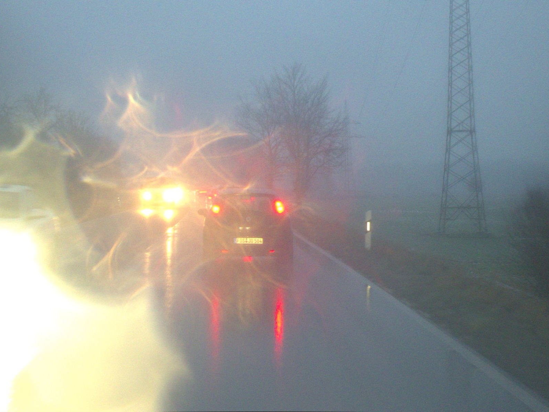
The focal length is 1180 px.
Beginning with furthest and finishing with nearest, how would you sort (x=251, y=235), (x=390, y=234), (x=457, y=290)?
(x=390, y=234)
(x=251, y=235)
(x=457, y=290)

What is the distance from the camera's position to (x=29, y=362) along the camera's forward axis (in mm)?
9955

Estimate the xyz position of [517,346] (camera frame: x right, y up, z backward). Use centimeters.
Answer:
(229, -132, -1115)

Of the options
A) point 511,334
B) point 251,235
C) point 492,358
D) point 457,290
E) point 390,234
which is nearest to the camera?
point 492,358

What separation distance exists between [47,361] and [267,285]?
34.1 feet

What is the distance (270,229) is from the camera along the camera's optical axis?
20.5 metres

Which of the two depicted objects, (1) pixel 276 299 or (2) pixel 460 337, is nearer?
(2) pixel 460 337

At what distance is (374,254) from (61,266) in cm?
935

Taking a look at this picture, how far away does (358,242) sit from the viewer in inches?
975

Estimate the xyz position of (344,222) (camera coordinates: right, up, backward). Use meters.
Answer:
(1.48, -0.35, -24.93)

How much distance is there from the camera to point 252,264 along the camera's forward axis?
20484 mm

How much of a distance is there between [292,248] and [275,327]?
1399 millimetres

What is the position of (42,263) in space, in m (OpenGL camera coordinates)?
(-3.34, -0.83, -16.91)

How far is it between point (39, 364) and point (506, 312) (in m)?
5.86

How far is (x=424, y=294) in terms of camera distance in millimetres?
16016

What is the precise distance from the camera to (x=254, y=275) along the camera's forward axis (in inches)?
806

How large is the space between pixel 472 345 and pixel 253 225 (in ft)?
30.6

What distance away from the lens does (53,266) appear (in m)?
16.8

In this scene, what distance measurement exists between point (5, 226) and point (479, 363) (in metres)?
8.74

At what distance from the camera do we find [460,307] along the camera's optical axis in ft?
49.0

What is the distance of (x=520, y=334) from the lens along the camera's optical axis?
38.4 feet

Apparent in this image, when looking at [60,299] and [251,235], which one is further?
[251,235]

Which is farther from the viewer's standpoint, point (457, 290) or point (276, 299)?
point (276, 299)
